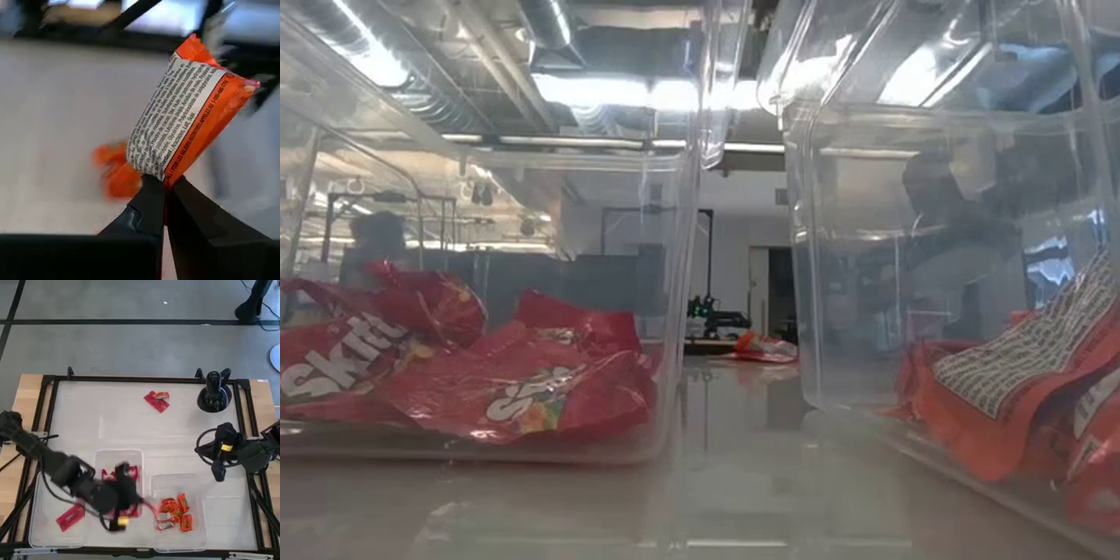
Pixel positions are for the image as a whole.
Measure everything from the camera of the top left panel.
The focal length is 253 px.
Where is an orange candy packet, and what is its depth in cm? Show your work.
Pixel: (188, 117)
Endpoints: (140, 172), (218, 65)
Size in the image = √((218 - 140)² + (172 - 65)²) = 132 px
Physical size ≈ 5.0 cm
Distance = focal length × physical size / size in the image = 253 × 5.0 / 132 = 9.6 cm
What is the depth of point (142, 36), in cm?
57.8
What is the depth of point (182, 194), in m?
0.083
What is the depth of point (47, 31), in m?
0.551
